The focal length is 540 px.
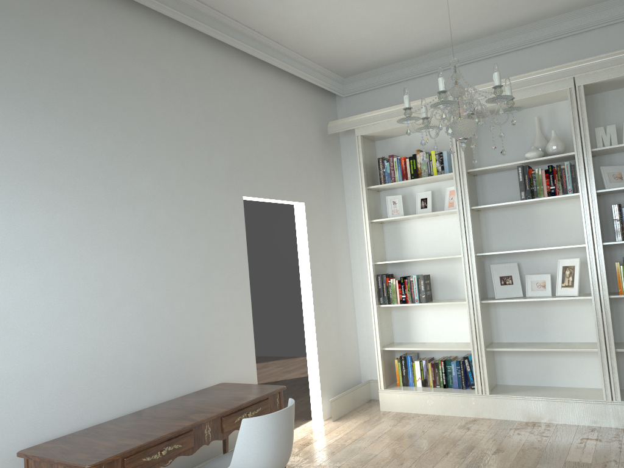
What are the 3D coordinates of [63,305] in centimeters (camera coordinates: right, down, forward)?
(-132, 38, 287)

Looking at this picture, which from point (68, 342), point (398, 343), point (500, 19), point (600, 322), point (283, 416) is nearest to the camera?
point (283, 416)

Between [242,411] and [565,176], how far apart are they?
10.2 ft

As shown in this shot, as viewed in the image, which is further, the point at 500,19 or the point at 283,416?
the point at 500,19

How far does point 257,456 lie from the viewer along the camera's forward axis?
2.57 meters

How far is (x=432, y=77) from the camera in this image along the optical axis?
524 centimetres

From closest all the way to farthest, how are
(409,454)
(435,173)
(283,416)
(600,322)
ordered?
1. (283,416)
2. (409,454)
3. (600,322)
4. (435,173)

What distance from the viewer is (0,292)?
2.61 meters

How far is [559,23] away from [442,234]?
2.07 meters

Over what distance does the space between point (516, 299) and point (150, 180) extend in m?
3.07

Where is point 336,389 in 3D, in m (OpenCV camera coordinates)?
(0.24, 1.48, 5.17)

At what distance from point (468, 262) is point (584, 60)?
5.99ft

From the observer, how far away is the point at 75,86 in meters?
3.09

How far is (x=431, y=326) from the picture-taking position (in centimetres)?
523

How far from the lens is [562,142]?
4.39 meters

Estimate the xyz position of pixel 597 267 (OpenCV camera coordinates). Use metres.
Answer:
(2.19, 0.25, 4.14)

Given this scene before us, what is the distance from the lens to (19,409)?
2.63 meters

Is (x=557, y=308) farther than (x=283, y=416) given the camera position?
Yes

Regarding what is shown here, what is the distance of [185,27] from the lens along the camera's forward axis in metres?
3.91

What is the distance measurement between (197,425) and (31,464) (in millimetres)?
753

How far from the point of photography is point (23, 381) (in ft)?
8.71

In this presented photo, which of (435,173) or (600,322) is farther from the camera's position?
(435,173)

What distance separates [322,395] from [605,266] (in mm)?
2604
